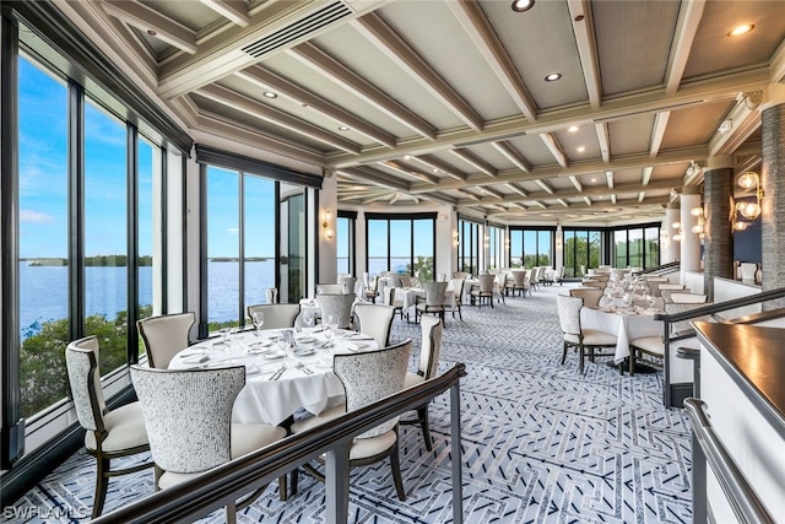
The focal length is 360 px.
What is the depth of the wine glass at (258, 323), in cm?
325.6
